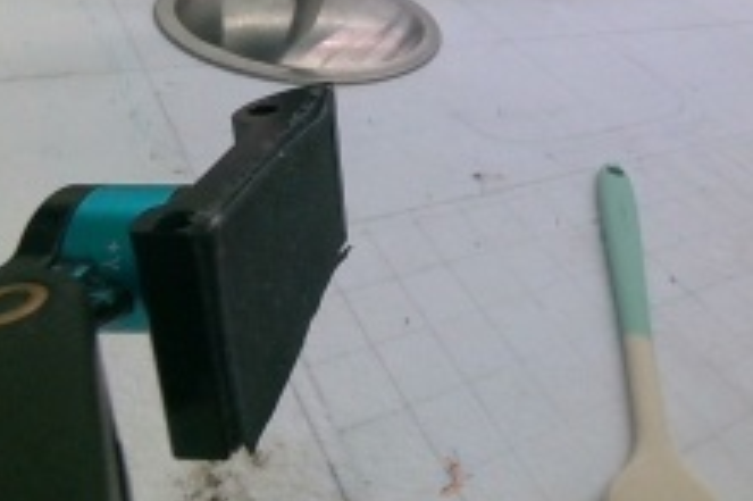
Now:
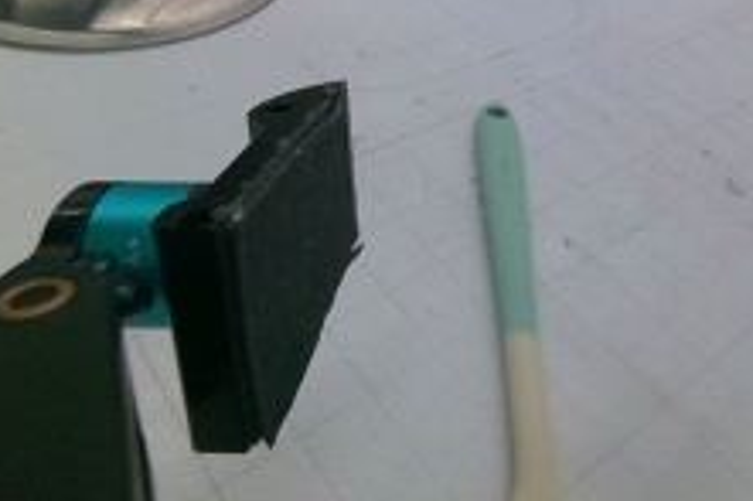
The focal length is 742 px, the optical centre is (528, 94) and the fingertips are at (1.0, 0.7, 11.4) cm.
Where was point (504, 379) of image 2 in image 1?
[624, 367]
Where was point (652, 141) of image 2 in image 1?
[743, 213]
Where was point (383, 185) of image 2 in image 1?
[523, 214]
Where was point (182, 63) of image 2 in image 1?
[360, 100]
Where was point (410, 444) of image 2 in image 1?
[551, 403]
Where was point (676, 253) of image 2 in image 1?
out of view
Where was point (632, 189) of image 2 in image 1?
[726, 247]
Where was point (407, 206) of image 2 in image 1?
[542, 232]
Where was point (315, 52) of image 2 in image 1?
[463, 106]
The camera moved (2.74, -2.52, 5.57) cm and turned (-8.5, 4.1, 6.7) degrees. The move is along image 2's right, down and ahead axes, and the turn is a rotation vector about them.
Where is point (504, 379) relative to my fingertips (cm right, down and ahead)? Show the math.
In image 1: (624, 367)
Lens distortion: small
Corrected for the turn = (624, 367) rotated by (8.5, -4.1, -6.7) degrees = (591, 237)
Shift in y = 237 - 379 = -142 px
Pixels from centre = 237 - 94 = 143 px
Depth = (focal length * move down - pixels from centre * move ahead) / shift = (742 * (-2.52) - 143 * 5.57) / (-142) = (-1869.84 - 796.51) / (-142) = -2666.35 / (-142) = 18.8 cm
Right of the camera = (x - centre x) * depth / focal length = (504 - 528) * 18.8 / 742 = -0.6 cm
Down from the camera = (y - centre y) * depth / focal length = (379 - 94) * 18.8 / 742 = 7.2 cm
Offset = (right, down, depth) - fingertips = (-0.6, 7.2, 18.8) - (1.0, 0.7, 11.4) = (-1.6, 6.5, 7.4) cm
Between the fingers? no
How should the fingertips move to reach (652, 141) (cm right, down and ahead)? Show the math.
In image 1: (743, 213)
Lens distortion: small
Corrected for the turn = (743, 213) rotated by (8.5, -4.1, -6.7) degrees = (690, 79)
Shift in y = 79 - 141 = -62 px
Pixels from centre = 79 - 94 = -15 px
Depth = (focal length * move down - pixels from centre * move ahead) / shift = (742 * (-2.52) - (-15) * 5.57) / (-62) = (-1869.84 - (-83.55)) / (-62) = -1786.29 / (-62) = 28.8 cm
Right of the camera = (x - centre x) * depth / focal length = (652 - 528) * 28.8 / 742 = 4.8 cm
Down from the camera = (y - centre y) * depth / focal length = (141 - 94) * 28.8 / 742 = 1.8 cm
Offset = (right, down, depth) - fingertips = (4.8, 1.8, 28.8) - (1.0, 0.7, 11.4) = (3.8, 1.1, 17.4) cm
Between the fingers? no
